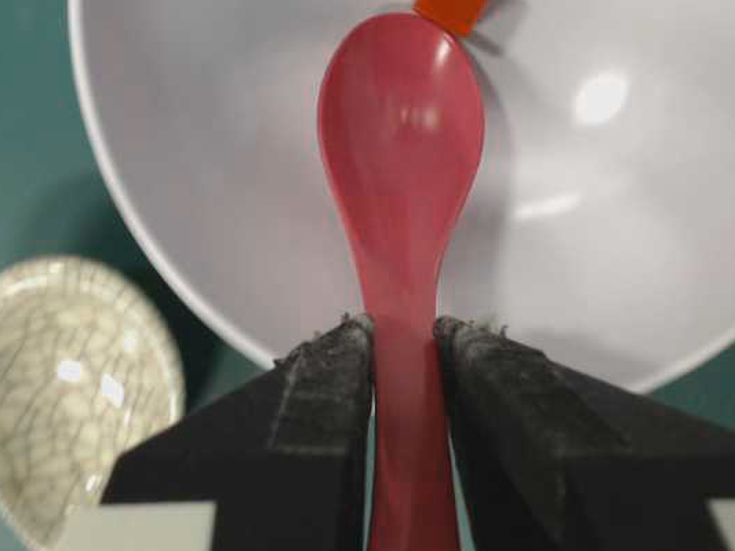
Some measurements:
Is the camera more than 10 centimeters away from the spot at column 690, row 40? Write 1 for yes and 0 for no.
1
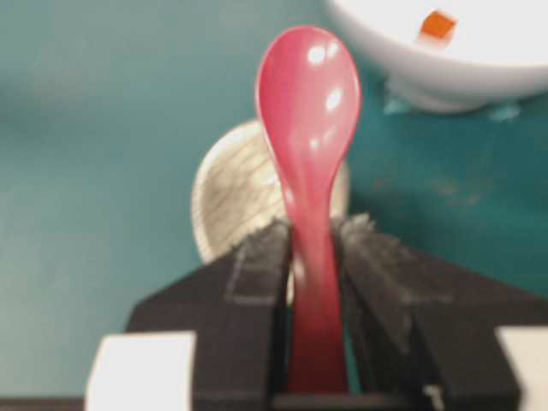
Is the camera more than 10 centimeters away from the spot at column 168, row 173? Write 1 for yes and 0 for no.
1
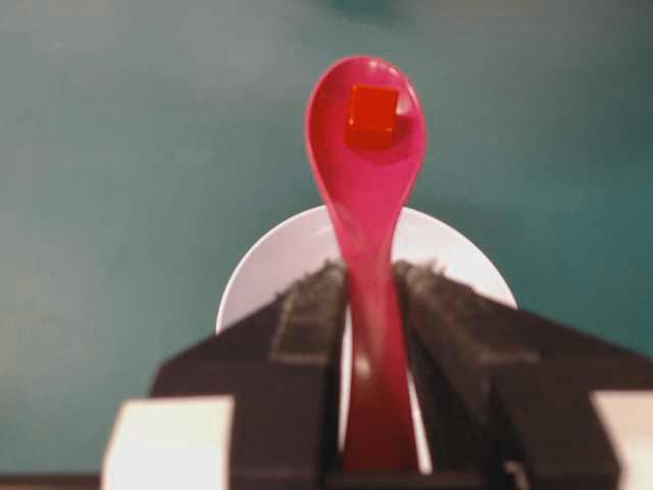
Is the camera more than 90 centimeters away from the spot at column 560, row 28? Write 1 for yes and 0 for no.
0
